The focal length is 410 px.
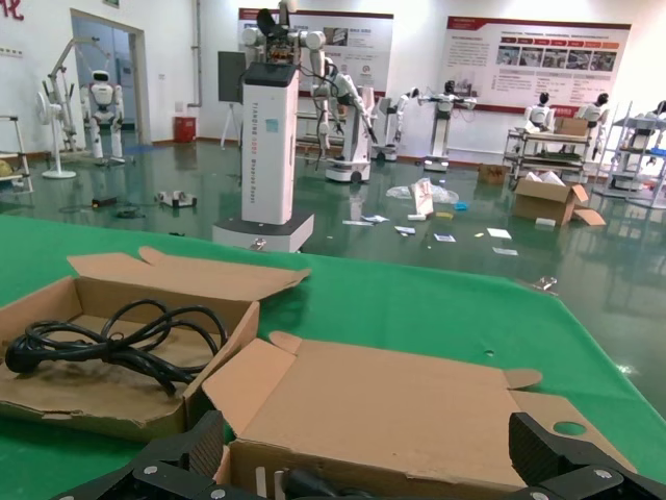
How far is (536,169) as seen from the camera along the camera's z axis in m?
5.567

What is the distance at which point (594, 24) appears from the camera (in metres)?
5.817

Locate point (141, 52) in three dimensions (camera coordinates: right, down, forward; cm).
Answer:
(-280.9, -288.7, 583.6)

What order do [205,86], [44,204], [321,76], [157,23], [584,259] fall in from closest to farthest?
[321,76] < [584,259] < [44,204] < [157,23] < [205,86]

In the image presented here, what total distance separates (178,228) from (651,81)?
6746 mm

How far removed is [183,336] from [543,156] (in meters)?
6.064

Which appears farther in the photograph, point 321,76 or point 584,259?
point 584,259

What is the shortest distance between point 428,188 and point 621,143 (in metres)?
2.975

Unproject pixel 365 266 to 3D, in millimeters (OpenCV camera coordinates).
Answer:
(56, 25, 756)

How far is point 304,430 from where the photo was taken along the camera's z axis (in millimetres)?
312

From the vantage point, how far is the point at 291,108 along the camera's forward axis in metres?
2.504

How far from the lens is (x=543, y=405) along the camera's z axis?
16.27 inches

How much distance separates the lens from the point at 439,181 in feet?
19.086

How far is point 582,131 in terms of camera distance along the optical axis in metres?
5.490

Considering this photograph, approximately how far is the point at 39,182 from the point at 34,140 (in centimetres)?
78.0

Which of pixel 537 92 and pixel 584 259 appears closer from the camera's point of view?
pixel 584 259

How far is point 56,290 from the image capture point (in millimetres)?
488
